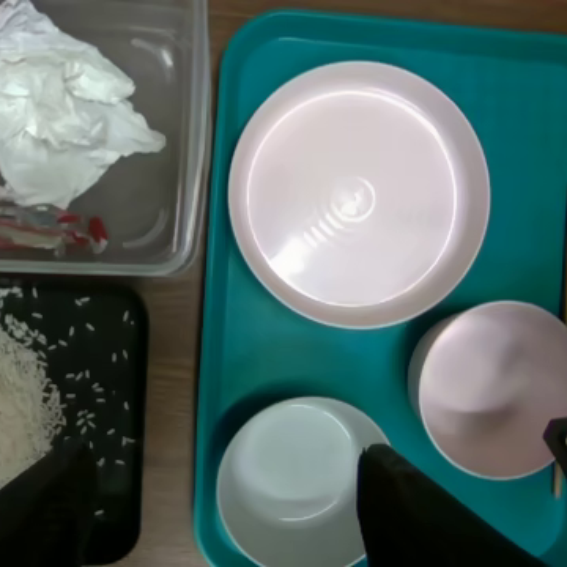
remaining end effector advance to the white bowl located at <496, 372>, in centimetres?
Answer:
about 23.7 centimetres
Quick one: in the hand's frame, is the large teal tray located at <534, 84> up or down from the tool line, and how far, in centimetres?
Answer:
4.0 centimetres up
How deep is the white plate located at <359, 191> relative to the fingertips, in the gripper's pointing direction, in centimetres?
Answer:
about 29.8 centimetres
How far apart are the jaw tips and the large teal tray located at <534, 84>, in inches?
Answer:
about 16.5 inches
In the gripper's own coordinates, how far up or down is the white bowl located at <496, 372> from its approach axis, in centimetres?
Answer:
15.0 centimetres down
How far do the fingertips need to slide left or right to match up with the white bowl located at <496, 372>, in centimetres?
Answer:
19.6 centimetres to the right
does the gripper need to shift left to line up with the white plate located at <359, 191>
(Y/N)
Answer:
N
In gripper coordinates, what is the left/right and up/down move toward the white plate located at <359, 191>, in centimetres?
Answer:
9.5 centimetres to the right / 3.1 centimetres down
